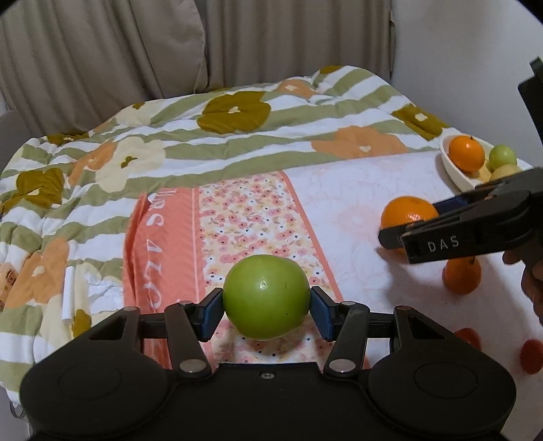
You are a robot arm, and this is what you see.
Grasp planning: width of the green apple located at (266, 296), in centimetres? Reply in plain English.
About 4.8 cm across.
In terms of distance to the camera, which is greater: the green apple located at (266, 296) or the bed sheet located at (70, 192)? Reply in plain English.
the bed sheet
